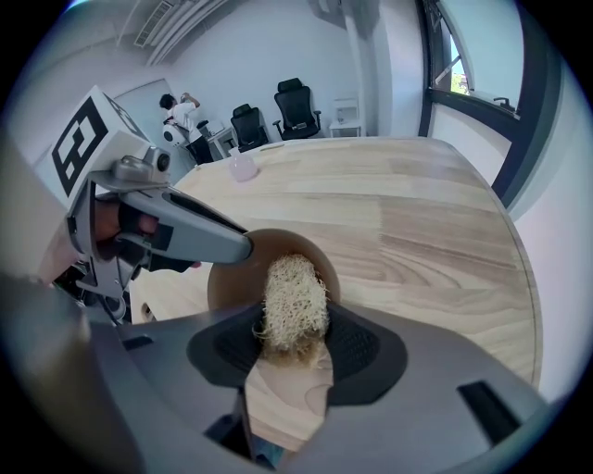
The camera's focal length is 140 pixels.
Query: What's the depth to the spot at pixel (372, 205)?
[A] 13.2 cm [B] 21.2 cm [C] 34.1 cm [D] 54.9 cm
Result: [B]
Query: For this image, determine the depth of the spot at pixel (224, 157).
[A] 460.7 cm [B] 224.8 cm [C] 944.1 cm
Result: [B]
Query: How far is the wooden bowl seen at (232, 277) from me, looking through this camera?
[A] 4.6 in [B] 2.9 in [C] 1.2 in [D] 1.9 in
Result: [A]
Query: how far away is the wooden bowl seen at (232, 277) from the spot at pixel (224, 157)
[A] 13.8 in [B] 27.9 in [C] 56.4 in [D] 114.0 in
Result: [D]
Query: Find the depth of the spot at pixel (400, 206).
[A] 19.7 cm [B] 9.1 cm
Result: [A]
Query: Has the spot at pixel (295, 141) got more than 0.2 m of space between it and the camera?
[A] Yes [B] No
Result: [A]
